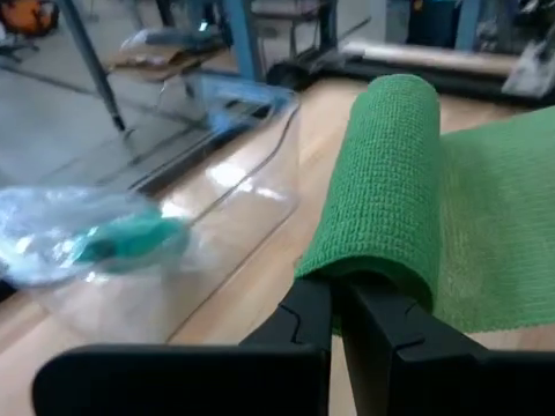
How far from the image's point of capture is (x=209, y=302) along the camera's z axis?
0.311 m

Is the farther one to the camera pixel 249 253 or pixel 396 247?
pixel 249 253

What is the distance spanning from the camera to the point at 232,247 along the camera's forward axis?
0.354m

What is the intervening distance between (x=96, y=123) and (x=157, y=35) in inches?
35.08

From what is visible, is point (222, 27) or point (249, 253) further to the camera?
point (222, 27)

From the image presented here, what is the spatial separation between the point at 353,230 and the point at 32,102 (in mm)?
3864

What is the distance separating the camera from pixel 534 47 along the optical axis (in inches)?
21.58

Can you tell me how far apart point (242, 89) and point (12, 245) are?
0.863 ft

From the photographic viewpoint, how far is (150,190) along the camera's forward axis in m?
0.432

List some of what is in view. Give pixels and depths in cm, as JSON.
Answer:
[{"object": "rounded roll", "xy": [386, 173], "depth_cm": 11.1}]

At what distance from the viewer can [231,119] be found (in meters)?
0.445

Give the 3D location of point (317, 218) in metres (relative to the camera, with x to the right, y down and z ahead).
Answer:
(0.040, 0.011, 0.370)

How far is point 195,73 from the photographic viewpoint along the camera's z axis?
6.074 ft

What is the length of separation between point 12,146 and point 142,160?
277.5 centimetres

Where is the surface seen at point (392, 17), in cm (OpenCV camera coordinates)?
(67.5, -111.5, 216.3)

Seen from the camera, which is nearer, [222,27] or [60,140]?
[222,27]

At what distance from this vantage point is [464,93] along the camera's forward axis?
0.516 meters

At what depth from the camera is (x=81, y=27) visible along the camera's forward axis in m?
2.054
